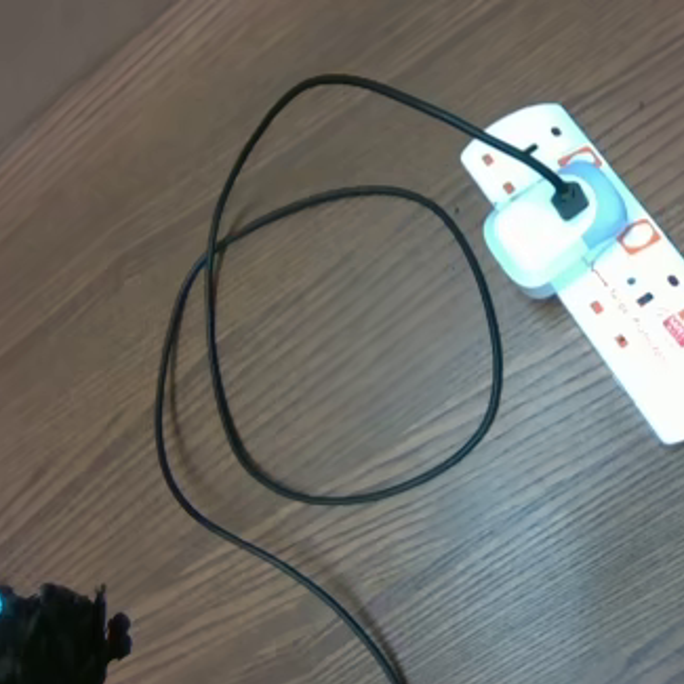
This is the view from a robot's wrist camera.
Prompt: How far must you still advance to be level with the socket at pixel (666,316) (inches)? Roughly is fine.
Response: About 10 in

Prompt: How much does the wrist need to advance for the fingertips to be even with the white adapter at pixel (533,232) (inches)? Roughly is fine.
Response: About 11 in

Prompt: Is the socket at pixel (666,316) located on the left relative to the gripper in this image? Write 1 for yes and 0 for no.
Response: 0

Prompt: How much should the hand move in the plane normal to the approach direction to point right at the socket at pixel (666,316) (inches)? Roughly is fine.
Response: Right by 5 in and down by 2 in

